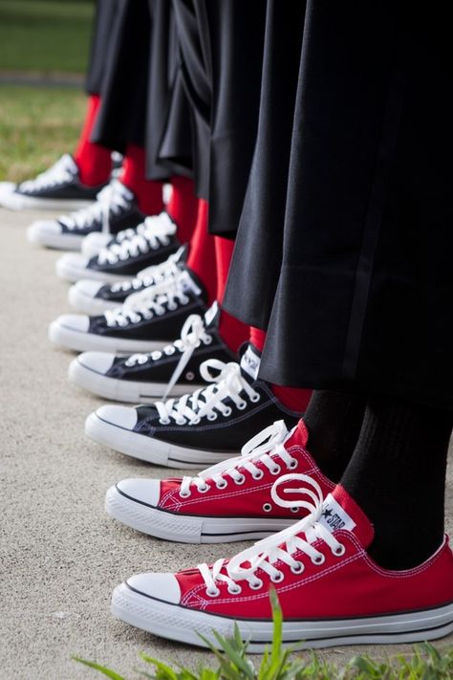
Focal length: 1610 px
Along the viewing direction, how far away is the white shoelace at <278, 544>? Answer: Around 138 centimeters.
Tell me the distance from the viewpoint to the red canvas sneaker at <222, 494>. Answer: Around 152 centimeters.
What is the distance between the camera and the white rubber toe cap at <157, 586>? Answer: Around 137 centimeters.
